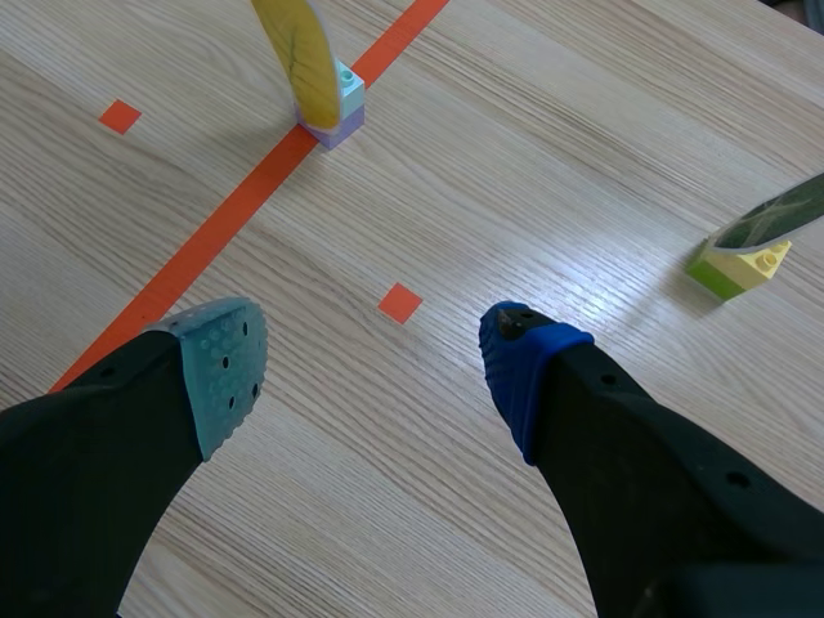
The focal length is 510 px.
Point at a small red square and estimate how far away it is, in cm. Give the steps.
Pixel: (399, 303)
Edges: (391, 315), (409, 291)
Apparent size = √((409 − 391)² + (315 − 291)²) = 30 px
Real size ≈ 2.0 cm
Distance = focal length × real size / apparent size = 510 × 2.0 / 30 = 34.0 cm
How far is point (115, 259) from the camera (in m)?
0.296
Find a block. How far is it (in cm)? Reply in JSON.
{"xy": [725, 273], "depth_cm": 32.2}
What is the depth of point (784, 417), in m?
0.324
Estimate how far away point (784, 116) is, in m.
0.407
